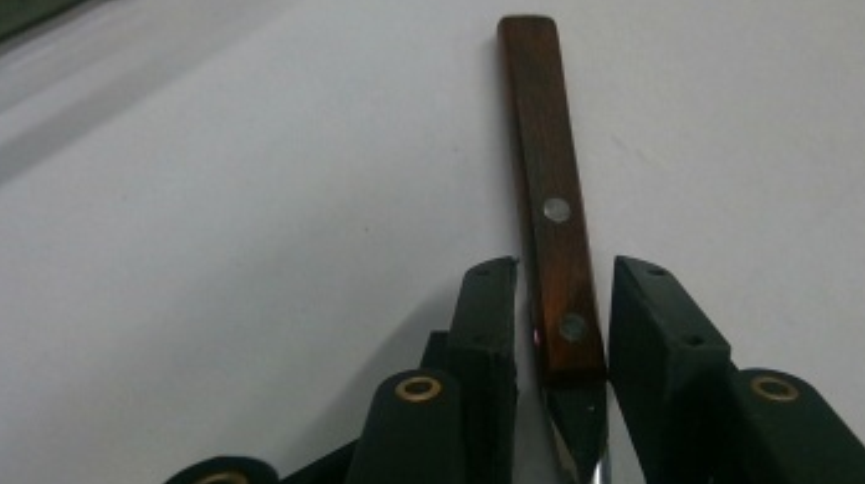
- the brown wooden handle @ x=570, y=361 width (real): 0.013 meters
